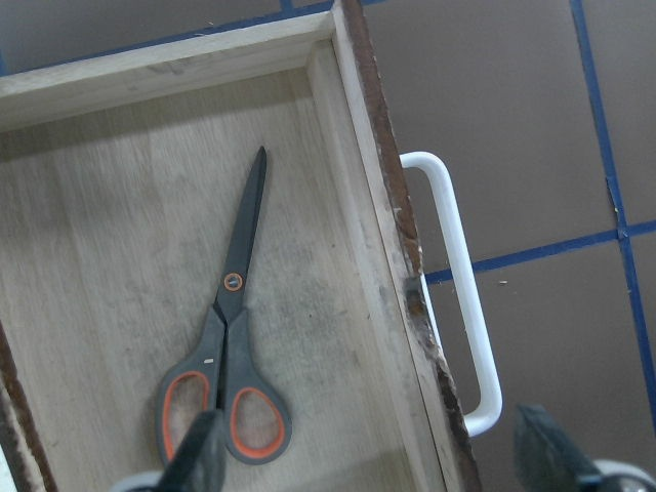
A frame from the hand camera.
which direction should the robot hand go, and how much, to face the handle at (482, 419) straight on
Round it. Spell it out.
Seven centimetres to the right, then five centimetres down
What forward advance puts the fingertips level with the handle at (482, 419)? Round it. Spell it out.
Eleven centimetres
